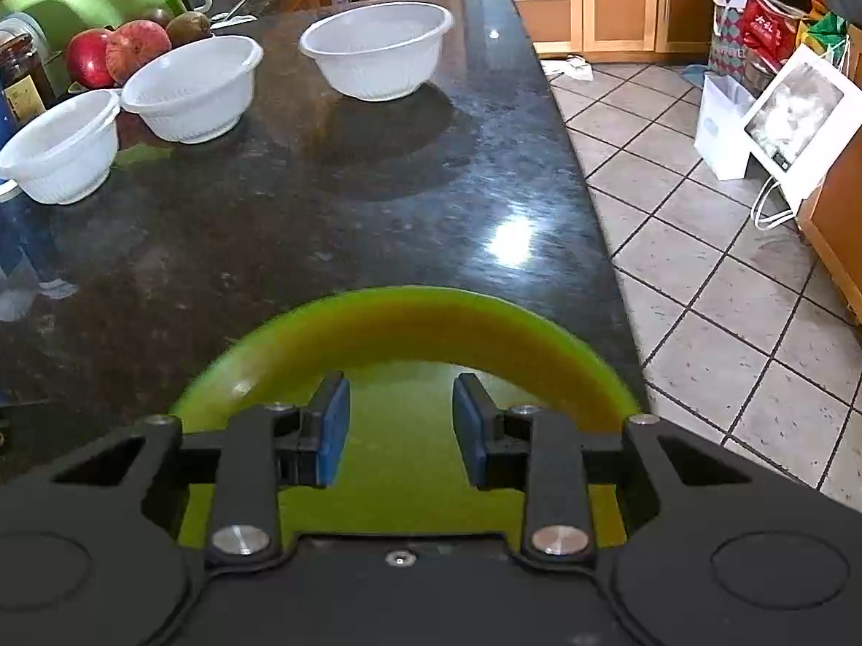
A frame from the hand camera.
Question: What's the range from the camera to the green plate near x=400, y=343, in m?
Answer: about 0.24 meters

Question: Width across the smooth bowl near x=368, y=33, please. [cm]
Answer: about 10 centimeters

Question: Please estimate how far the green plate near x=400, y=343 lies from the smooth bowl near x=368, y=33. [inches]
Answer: about 14 inches

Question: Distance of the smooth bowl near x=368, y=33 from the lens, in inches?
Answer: about 19 inches

